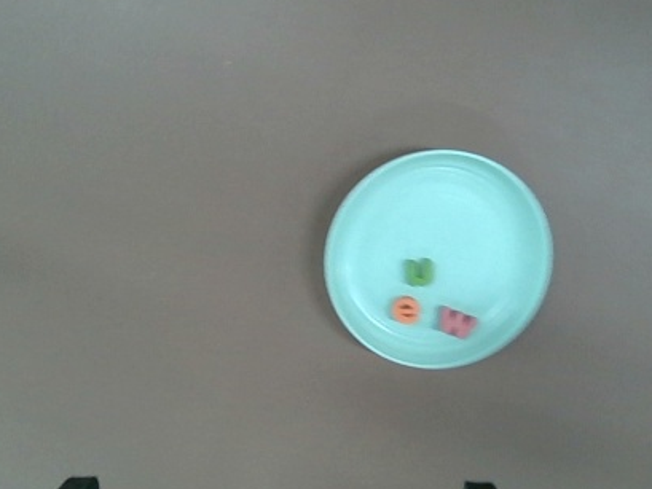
| the green plate at pixel (451,206) depth from viewpoint (inches) | 21.5 |
| point (110,77) z-depth (inches) | 20.9 |
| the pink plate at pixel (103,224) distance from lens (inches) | no pink plate in this image |
| measured depth of point (549,42) (inches) | 20.7 |
